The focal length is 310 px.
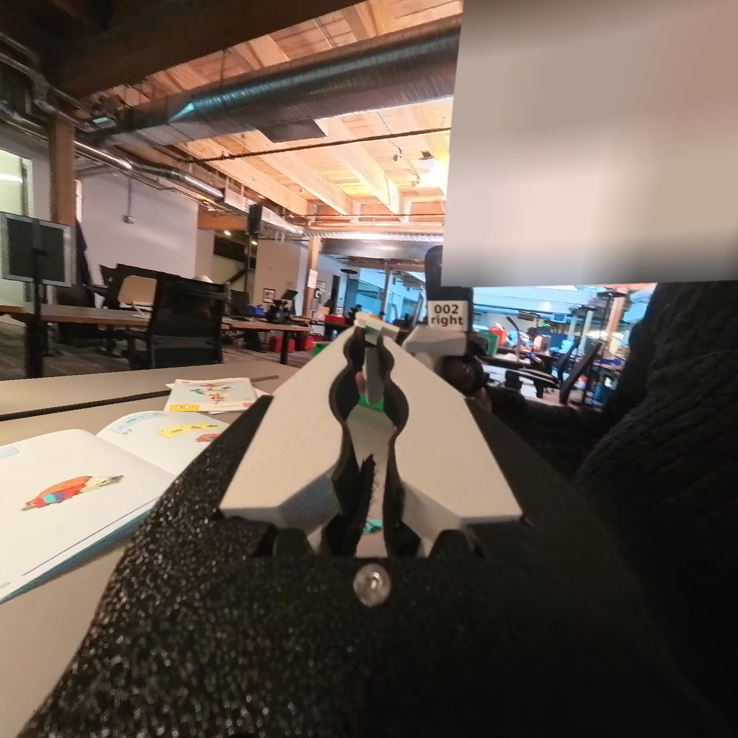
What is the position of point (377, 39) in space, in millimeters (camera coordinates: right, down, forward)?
(57, -2277, 2136)

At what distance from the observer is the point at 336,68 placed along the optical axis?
7.541ft

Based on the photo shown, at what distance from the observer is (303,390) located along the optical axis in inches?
3.85

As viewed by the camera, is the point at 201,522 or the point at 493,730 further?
the point at 201,522

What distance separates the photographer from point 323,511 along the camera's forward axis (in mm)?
70

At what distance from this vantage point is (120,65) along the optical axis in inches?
114.58

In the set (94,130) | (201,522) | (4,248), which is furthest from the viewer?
(94,130)

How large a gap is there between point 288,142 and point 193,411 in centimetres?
530.7

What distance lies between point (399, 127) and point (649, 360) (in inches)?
189.09

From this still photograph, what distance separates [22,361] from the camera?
10.020 ft

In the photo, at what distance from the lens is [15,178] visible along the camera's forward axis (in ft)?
14.11

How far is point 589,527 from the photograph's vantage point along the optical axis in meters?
0.06

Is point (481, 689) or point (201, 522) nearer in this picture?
point (481, 689)

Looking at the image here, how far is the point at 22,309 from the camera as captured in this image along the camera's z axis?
1.61 metres

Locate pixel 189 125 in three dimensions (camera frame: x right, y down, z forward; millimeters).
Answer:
(-1883, -2551, 3244)

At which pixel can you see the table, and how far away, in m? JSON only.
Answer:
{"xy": [80, 393], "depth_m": 0.449}

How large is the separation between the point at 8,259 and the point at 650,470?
2.36 meters

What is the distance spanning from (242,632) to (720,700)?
0.21 m
